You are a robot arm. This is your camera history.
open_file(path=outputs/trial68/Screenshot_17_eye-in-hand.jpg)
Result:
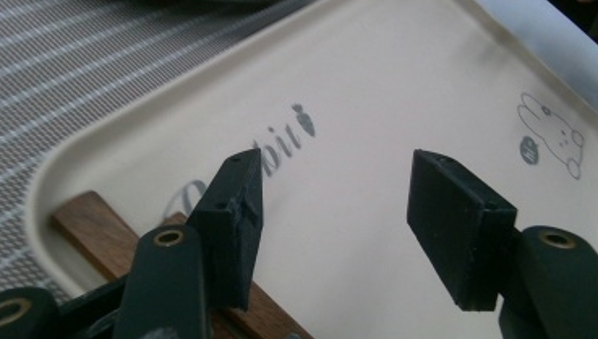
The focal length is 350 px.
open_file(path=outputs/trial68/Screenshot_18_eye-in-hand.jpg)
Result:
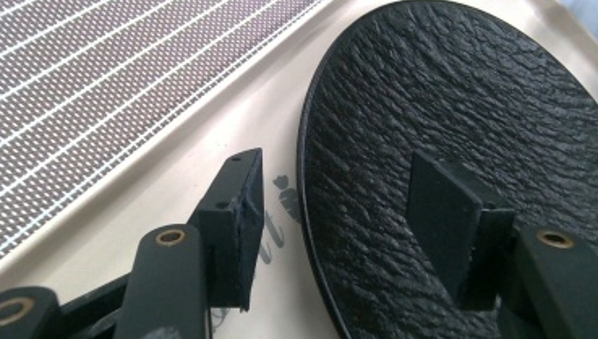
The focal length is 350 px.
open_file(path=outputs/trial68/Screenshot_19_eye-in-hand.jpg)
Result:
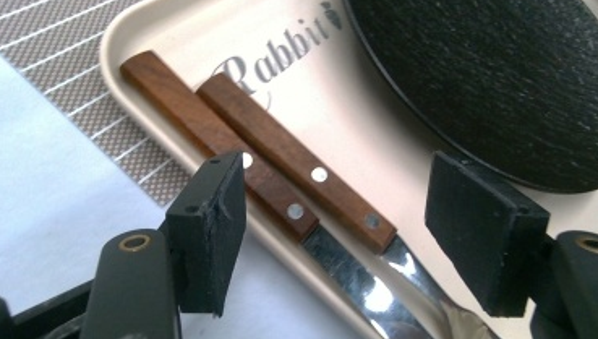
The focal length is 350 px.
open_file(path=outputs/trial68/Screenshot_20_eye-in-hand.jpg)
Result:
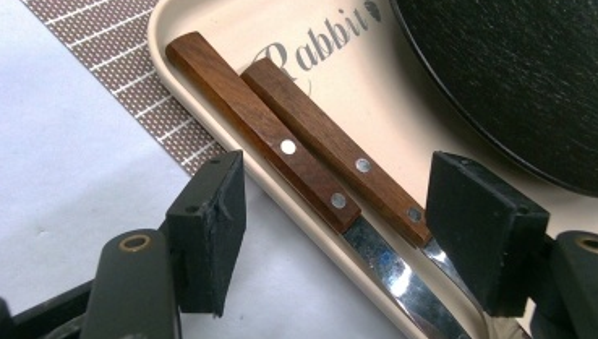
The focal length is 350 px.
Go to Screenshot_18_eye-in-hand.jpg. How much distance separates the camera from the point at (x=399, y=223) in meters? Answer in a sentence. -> The distance from the camera to the point at (x=399, y=223) comes out to 0.140 m.
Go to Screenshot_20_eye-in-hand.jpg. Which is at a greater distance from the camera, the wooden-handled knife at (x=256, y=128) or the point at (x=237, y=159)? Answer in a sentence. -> When the wooden-handled knife at (x=256, y=128) and the point at (x=237, y=159) are compared by camera distance, the farther is the wooden-handled knife at (x=256, y=128).
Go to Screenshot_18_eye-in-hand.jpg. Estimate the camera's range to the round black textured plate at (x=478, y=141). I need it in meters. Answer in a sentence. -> Judging by eye, the round black textured plate at (x=478, y=141) is 0.175 m from the camera.
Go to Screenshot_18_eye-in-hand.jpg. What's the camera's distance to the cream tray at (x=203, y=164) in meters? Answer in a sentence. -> The camera sees the cream tray at (x=203, y=164) at a depth of 0.130 m.
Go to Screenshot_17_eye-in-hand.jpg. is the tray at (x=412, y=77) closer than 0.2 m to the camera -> No
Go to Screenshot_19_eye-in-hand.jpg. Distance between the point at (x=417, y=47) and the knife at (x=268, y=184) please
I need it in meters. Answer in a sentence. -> The point at (x=417, y=47) and the knife at (x=268, y=184) are 0.122 m apart.
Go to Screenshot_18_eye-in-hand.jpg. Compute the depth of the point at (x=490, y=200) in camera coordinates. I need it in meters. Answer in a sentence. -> The point at (x=490, y=200) lies at roughly 0.074 m from the camera.
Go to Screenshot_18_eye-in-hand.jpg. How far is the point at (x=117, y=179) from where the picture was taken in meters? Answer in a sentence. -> The picture puts the point at (x=117, y=179) at a depth of 0.110 m.
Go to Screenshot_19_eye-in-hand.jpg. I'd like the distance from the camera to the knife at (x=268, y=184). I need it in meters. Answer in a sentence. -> The camera is separated from the knife at (x=268, y=184) by 0.134 m.
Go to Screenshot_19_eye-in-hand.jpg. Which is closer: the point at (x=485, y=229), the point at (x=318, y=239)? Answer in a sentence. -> In the comparison between the point at (x=485, y=229) and the point at (x=318, y=239), the closer to the camera is the point at (x=485, y=229).
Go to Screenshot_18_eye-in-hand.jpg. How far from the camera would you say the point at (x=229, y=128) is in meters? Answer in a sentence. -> The range from the camera to the point at (x=229, y=128) is 0.139 m.
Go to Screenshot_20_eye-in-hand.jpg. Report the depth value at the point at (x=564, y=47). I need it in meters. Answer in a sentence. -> Relative to the camera, the point at (x=564, y=47) sits at a depth of 0.227 m.
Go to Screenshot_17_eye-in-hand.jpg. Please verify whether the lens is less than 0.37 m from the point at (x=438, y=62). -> Yes
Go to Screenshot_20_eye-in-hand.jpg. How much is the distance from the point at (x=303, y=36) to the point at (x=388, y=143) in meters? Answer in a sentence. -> The segment joining the point at (x=303, y=36) and the point at (x=388, y=143) has a length of 0.066 m.
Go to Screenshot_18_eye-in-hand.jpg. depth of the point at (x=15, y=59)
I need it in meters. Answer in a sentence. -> Relative to the camera, the point at (x=15, y=59) sits at a depth of 0.122 m.
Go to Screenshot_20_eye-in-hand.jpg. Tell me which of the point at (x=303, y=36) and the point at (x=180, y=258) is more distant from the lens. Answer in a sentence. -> Of the point at (x=303, y=36) and the point at (x=180, y=258), the one sitting further away is the point at (x=303, y=36).
